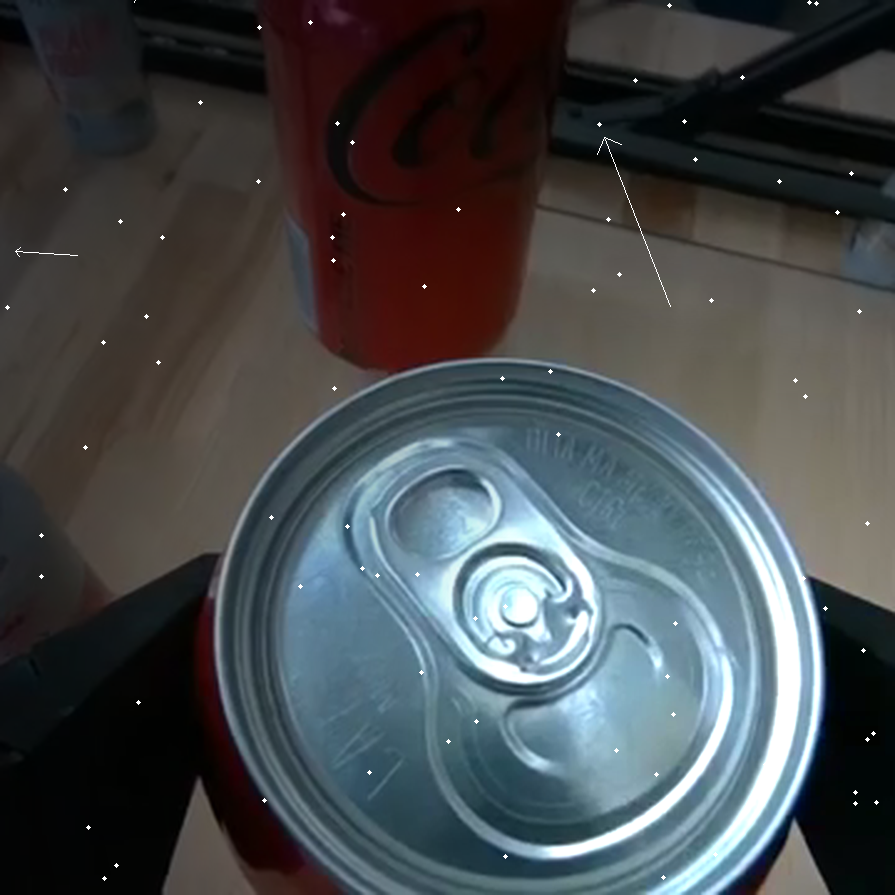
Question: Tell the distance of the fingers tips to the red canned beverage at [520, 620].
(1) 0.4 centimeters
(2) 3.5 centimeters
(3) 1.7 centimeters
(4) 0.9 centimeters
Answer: (2)

